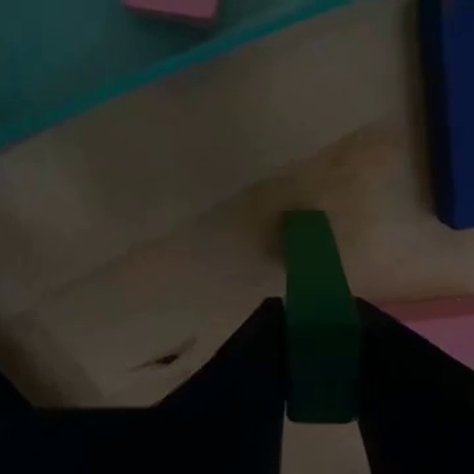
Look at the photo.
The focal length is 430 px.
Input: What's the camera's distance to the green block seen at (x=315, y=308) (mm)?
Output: About 87 mm
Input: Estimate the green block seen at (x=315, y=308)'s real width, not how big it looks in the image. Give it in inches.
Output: About 0.6 in
